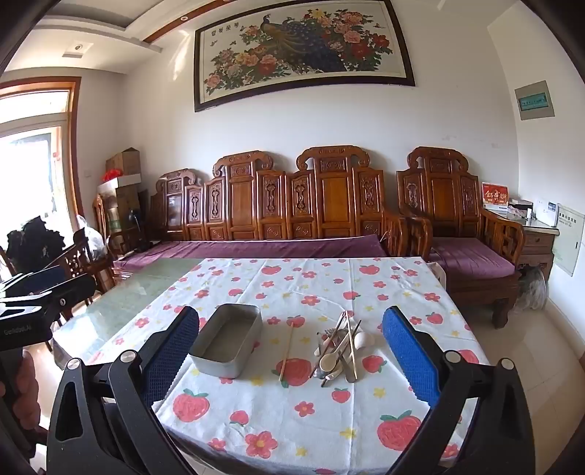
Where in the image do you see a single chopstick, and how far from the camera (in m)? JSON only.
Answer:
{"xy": [286, 353], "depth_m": 0.467}

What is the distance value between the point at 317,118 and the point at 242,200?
840 millimetres

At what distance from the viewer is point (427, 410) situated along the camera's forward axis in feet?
0.865

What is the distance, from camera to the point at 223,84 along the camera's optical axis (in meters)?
1.464

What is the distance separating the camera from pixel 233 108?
1542 mm

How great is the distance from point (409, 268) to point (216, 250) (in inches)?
47.94

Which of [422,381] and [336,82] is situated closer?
[422,381]

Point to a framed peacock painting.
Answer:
(304,48)

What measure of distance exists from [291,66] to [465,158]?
151.4 centimetres

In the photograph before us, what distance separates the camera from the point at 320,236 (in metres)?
1.578

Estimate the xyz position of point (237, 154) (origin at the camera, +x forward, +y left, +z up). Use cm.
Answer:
(163.3, 42.0, 72.2)

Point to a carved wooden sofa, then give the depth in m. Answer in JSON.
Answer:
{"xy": [278, 205], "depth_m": 1.627}

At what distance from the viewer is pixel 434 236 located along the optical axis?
1.335 metres

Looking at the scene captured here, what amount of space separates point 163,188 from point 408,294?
7.059ft

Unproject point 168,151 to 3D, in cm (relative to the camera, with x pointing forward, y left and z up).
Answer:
(178.8, 118.3, 91.4)

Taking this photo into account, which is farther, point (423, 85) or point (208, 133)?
point (208, 133)

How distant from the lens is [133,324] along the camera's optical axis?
1.865ft

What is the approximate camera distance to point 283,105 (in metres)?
1.461

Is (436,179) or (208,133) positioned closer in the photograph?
(436,179)

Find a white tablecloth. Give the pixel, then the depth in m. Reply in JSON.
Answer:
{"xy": [311, 406], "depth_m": 0.331}

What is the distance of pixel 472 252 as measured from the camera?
1001 millimetres

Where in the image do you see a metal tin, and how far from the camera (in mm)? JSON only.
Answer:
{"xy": [229, 342], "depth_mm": 511}
